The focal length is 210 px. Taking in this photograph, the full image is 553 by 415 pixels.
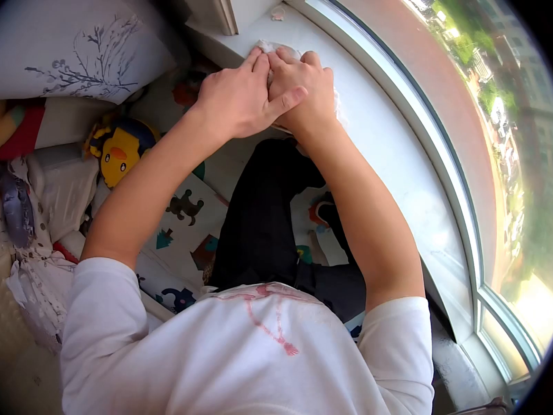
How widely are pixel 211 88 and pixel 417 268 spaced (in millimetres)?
333

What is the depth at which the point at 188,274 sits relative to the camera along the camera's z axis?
107.1 cm

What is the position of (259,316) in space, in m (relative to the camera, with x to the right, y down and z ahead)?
(-0.019, 0.134, 0.237)

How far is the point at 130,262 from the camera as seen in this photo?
0.212 meters

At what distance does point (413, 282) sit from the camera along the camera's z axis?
217mm

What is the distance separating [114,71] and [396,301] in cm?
49.2

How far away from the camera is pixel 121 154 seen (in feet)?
2.112

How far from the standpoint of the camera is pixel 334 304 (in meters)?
0.487

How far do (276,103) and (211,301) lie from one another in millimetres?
262

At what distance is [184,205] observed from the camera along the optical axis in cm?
93.9

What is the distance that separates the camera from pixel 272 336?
216 millimetres

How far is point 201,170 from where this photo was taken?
2.956 feet

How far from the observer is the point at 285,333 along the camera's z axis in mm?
224

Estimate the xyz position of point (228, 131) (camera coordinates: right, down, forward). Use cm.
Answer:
(-5.1, -8.3, 21.7)

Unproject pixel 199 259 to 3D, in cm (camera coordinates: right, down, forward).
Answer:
(-40.2, 27.3, 103.3)
